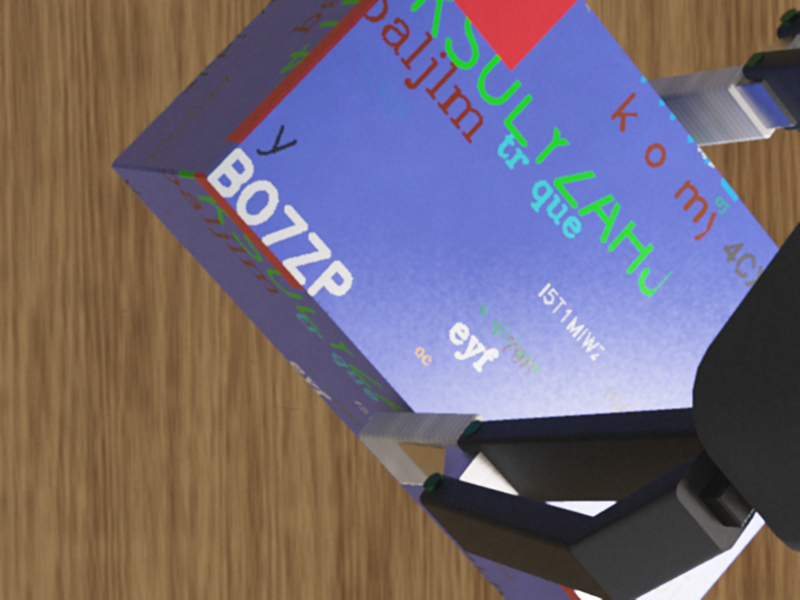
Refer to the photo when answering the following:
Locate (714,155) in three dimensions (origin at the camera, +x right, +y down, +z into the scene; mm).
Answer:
(234, -107, 1842)

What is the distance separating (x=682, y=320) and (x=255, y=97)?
0.382ft

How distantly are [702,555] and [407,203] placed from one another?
12.2 cm

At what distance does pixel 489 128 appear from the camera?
55.4 centimetres

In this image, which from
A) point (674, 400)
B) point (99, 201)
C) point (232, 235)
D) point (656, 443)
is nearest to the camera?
point (656, 443)

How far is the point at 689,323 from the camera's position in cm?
58.2

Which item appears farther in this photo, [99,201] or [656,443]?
[99,201]

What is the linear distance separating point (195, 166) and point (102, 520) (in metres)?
1.351

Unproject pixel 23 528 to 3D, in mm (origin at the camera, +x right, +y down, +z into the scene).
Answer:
(-282, 171, 1858)

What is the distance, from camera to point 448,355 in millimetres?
554

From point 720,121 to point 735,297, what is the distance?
0.137 feet

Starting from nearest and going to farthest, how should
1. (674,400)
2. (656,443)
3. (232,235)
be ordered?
(656,443)
(232,235)
(674,400)

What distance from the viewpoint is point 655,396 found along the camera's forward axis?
58.0 centimetres

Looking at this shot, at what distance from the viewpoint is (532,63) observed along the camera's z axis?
0.557m

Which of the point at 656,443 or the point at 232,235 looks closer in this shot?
the point at 656,443

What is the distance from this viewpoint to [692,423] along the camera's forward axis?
465 mm

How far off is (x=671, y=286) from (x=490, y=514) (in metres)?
0.108

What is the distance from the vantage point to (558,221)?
564 millimetres

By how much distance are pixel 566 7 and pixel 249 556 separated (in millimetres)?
1333

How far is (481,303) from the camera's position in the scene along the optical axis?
55.7 centimetres

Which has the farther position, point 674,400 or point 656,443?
point 674,400

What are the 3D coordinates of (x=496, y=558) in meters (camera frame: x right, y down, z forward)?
(0.020, 0.053, 0.509)

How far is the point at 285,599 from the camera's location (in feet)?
6.106
